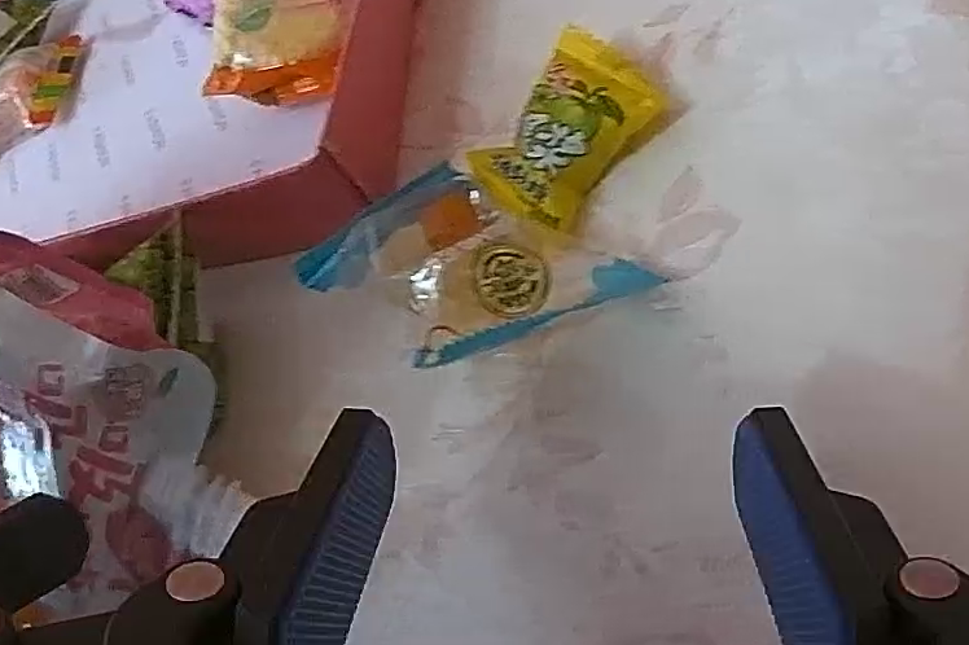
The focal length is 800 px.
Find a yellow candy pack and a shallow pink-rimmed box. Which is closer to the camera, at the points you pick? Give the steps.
Yellow candy pack: pixel (591, 102), depth ≈ 17.0 cm
Shallow pink-rimmed box: pixel (145, 91), depth ≈ 24.8 cm
Depths: 17.0 < 24.8
Answer: yellow candy pack
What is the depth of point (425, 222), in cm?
16.8
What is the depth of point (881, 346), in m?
0.140
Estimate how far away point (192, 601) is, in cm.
7.1
